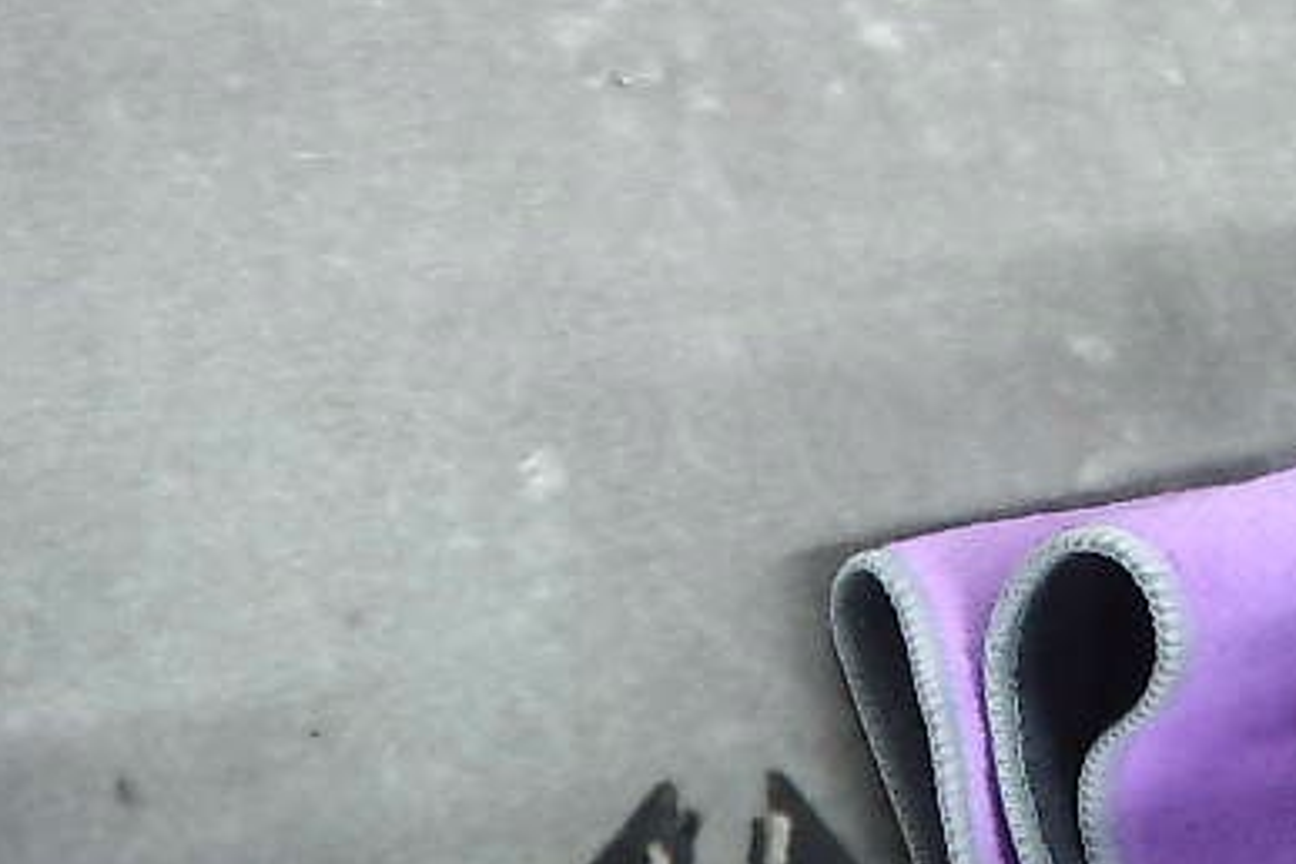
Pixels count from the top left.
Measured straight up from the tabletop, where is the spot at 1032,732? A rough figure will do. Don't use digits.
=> Twenty-five millimetres.
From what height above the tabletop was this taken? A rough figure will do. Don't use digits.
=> Two hundred forty millimetres.
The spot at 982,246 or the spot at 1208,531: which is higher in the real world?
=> The spot at 1208,531.
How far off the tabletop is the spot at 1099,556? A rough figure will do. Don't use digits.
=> Forty-nine millimetres.
